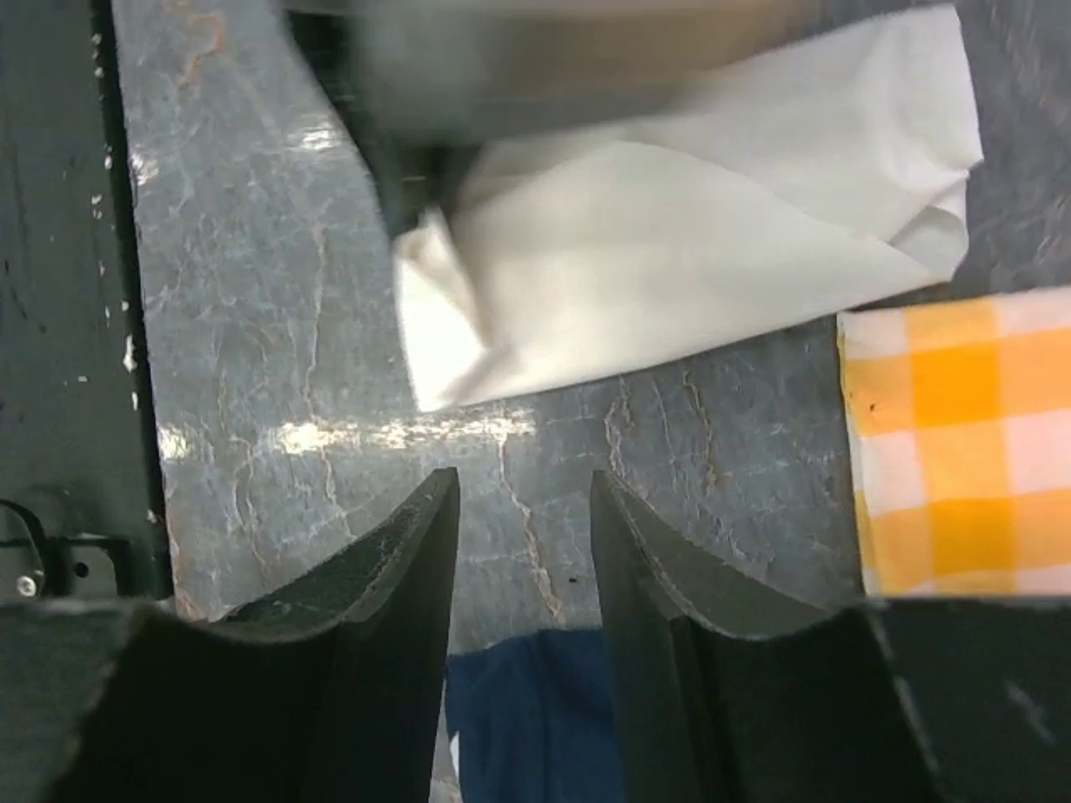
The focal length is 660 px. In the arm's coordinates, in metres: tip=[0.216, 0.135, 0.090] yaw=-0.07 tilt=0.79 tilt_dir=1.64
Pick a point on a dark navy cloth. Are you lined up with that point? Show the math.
Dark navy cloth: at (529, 706)
Going straight down, the gripper lands at: (557, 441)
Gap right in the image ~ -0.008 m
Gap up in the image ~ -0.087 m
Image right, in the arm's axes = (cos(yaw), sin(yaw)) = (cos(-0.07), sin(-0.07)) = (0.998, -0.070)
Image up, in the arm's axes = (-sin(yaw), cos(yaw)) = (0.070, 0.998)
Move = gap right * image right + gap up * image up = -0.008 * (0.998, -0.070) + (-0.087) * (0.070, 0.998) = (-0.014, -0.086) m
Target = tip + move = (0.216, 0.135) + (-0.014, -0.086) = (0.202, 0.049) m
Distance to move = sqrt((-0.014)**2 + (-0.086)**2) = 0.087 m
Lined up (within 0.02 m)? 0.087 >= 0.02, so no
